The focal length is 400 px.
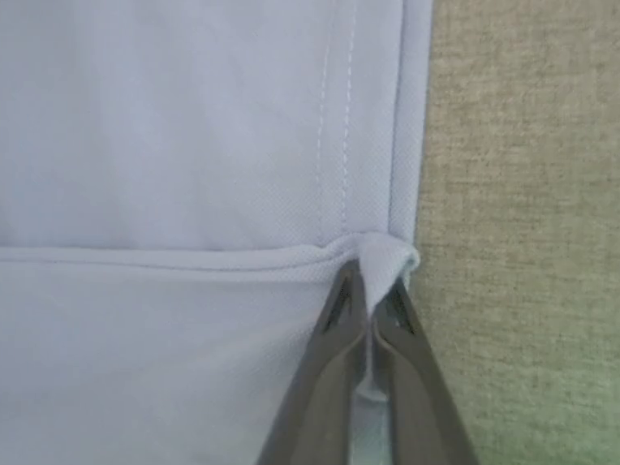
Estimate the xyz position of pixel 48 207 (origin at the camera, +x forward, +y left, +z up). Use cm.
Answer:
(12.6, 7.7, 0.7)

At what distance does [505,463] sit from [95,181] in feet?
0.41

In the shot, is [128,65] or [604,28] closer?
[604,28]

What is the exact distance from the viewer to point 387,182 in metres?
0.09

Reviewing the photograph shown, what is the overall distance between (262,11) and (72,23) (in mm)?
61

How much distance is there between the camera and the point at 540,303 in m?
0.08

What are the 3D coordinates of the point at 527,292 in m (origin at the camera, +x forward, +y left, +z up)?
(0.077, -0.044, -0.012)

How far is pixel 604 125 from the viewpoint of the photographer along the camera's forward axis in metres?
0.07

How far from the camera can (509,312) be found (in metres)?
0.08

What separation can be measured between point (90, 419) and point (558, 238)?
131mm

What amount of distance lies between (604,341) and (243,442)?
0.09 metres

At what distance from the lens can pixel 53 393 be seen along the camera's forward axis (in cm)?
12.5

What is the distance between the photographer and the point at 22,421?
129 millimetres

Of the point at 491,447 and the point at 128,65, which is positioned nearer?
the point at 491,447

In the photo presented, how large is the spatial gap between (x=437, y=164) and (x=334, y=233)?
0.092ft

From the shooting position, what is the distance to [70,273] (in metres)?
0.12

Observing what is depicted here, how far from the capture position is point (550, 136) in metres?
0.08

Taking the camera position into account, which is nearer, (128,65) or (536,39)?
(536,39)

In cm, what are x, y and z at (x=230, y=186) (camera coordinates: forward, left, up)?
(10.4, 2.0, 1.2)

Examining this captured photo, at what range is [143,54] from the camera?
11.3 cm

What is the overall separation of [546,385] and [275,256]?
0.07 meters
